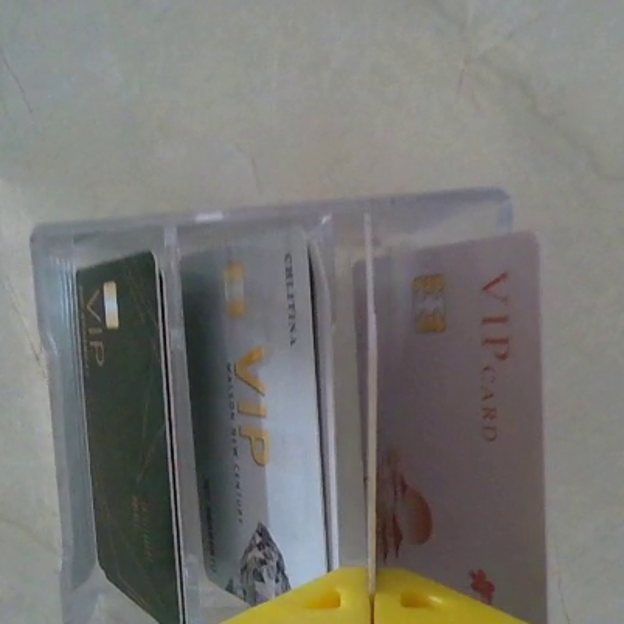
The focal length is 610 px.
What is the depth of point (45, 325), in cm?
17.9
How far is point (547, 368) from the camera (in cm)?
17.3
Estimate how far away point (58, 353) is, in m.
0.180
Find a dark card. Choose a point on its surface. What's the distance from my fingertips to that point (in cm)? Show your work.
Where the fingertips would meet: pixel (371, 604), depth ≈ 9.3 cm
Dark card: pixel (118, 294), depth ≈ 14.5 cm
Forward = object depth − fingertip depth = 14.5 − 9.3 = 5.2 cm
Right of the fingertips ≈ -5.9 cm
Down from the fingertips ≈ -5.4 cm
Straight-line distance = √(forward² + right² + down²) = √(5.2² + (-5.9)² + (-5.4)²) = 9.5 cm
